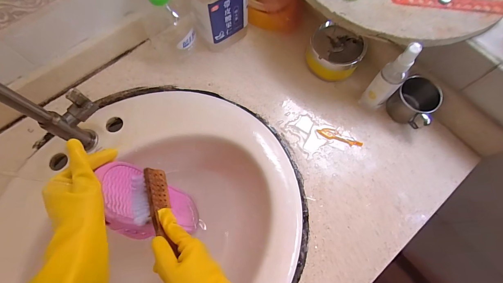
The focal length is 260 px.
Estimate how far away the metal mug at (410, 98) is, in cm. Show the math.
Edges: (425, 77), (398, 123)
Physical size ≈ 9.0 cm
Size in pixels = √((425 − 398)² + (123 − 77)²) = 53 px
Depth = focal length × physical size / size in pixels = 260 × 9.0 / 53 = 44.2 cm
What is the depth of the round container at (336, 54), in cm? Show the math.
Edges: (345, 28), (320, 79)
Physical size ≈ 10.4 cm
Size in pixels = √((345 − 320)² + (79 − 28)²) = 57 px
Depth = focal length × physical size / size in pixels = 260 × 10.4 / 57 = 47.4 cm
